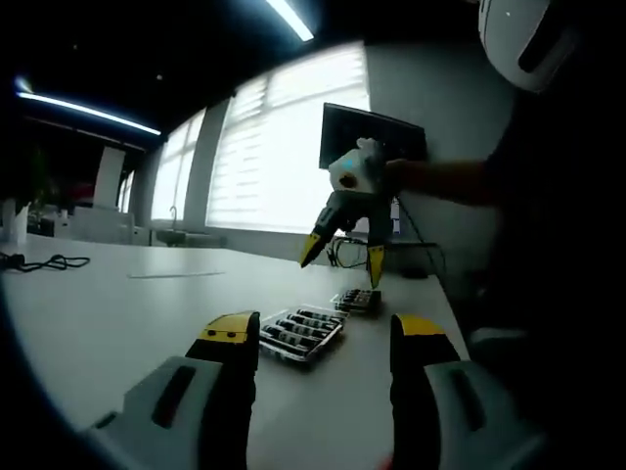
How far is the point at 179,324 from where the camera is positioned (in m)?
0.197

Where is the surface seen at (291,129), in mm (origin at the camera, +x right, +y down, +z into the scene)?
(-231, -862, 1713)

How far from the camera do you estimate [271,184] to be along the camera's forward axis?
68.28 inches

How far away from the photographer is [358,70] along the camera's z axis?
146.8 centimetres

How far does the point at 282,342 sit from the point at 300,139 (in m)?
1.697

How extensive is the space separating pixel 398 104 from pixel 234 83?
8.510 ft

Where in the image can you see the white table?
(108, 314)

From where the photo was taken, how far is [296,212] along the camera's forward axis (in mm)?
1574

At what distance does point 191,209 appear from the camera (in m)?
2.342

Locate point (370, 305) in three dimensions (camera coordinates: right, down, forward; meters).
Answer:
(0.092, 0.140, 0.334)

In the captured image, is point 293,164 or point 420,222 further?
point 293,164

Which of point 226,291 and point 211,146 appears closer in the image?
point 226,291

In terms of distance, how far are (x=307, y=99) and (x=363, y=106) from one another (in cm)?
58.3

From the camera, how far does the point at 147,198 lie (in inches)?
137.99

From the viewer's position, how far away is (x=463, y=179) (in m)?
0.331

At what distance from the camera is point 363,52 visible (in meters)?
1.457

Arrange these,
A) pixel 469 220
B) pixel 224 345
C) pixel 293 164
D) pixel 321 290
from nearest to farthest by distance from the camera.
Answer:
pixel 224 345 < pixel 321 290 < pixel 469 220 < pixel 293 164

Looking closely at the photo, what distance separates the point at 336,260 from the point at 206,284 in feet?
2.013
